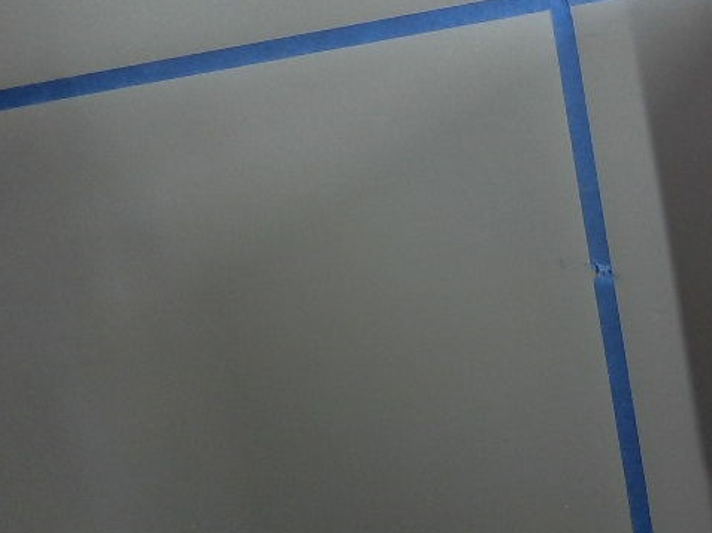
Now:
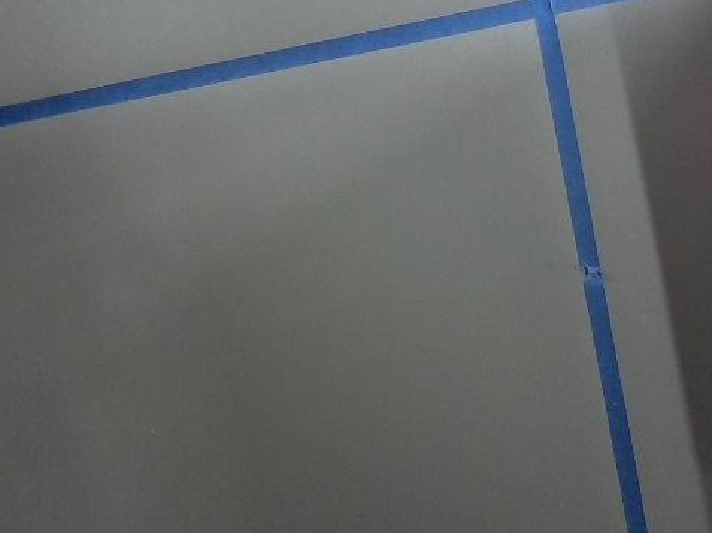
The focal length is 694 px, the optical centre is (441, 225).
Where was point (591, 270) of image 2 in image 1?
[602, 269]
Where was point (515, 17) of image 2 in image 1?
[530, 8]
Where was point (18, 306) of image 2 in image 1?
[15, 296]
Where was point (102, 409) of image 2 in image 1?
[100, 402]
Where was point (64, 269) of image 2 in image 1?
[63, 258]
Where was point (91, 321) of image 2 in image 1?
[90, 312]
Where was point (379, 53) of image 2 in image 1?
[390, 42]
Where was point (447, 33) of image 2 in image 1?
[459, 23]
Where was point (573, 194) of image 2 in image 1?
[586, 191]
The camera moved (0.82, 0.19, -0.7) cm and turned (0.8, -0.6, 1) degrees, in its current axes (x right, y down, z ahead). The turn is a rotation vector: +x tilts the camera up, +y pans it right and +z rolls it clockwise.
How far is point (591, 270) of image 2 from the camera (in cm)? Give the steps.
Match in image 1: (602, 269)
Lens distortion: small
With the camera's turn undone = (602, 269) rotated by (-0.8, 0.6, -1) degrees = (611, 276)
Parallax in x = 611 - 591 = 20 px
Pixels from centre = 611 - 441 = 170 px
Depth = (focal length · move right - pixels from centre · move ahead) / parallax = (694 · 0.82 - 170 · (-0.7)) / 20 = (569.08 - (-119)) / 20 = 688.08 / 20 = 34.4 cm
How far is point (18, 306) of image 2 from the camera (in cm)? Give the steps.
Match in image 1: (15, 296)
Lens distortion: small
With the camera's turn undone = (15, 296) rotated by (-0.8, 0.6, -1) degrees = (26, 313)
Parallax in x = 26 - 18 = 8 px, too small to triangulate
Estimated depth ≈ 36.0 cm
